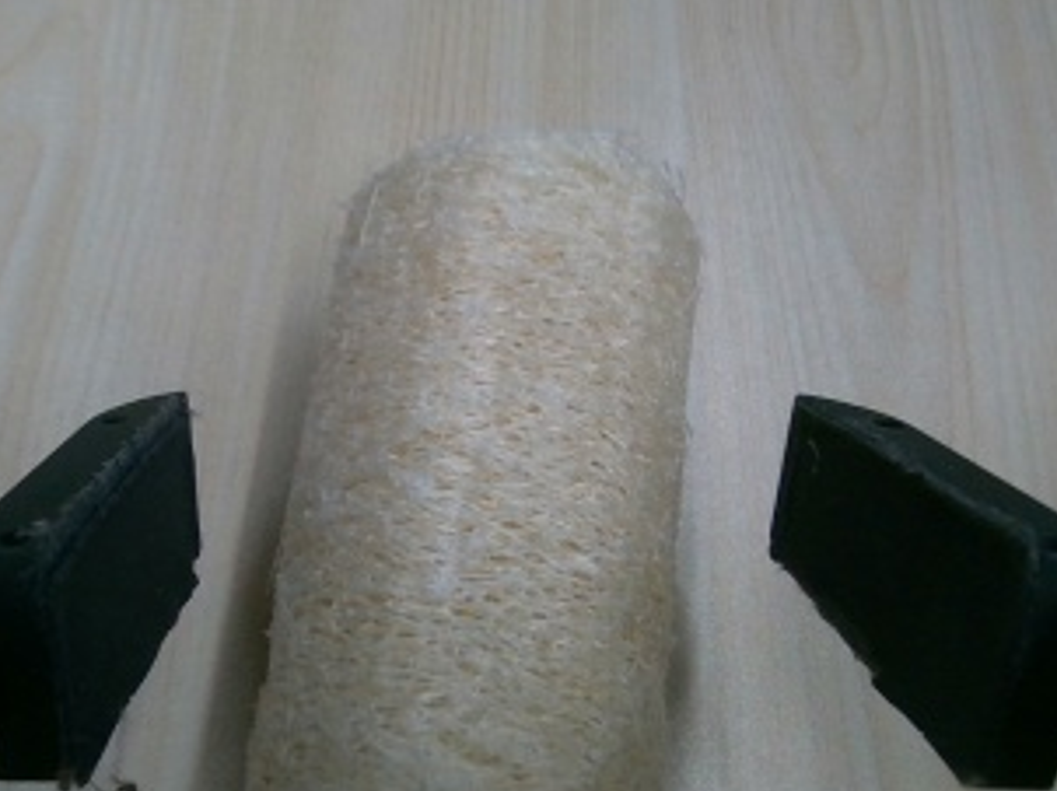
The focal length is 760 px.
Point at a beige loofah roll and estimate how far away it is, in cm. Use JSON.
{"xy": [474, 624], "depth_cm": 7.1}
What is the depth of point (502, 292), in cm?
8.3
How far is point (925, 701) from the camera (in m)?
0.07
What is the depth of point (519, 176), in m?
0.09
